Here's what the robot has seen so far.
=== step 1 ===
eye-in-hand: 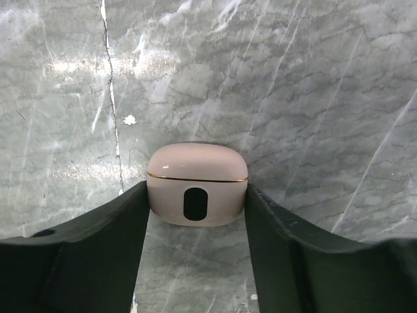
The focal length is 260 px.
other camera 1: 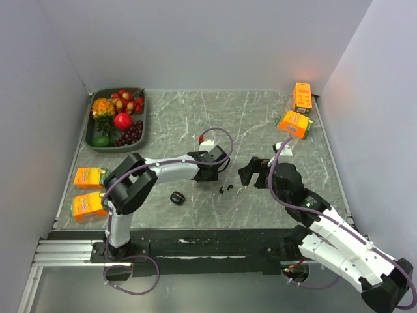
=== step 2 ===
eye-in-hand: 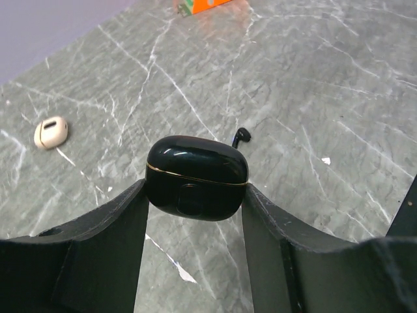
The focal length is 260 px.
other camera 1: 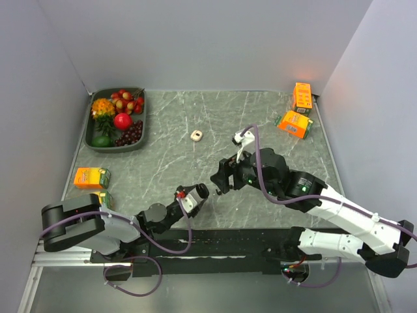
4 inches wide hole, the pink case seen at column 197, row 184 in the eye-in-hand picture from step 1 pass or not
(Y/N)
Y
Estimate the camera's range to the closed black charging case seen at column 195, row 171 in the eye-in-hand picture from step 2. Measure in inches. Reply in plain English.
Approximately 4.9 inches.
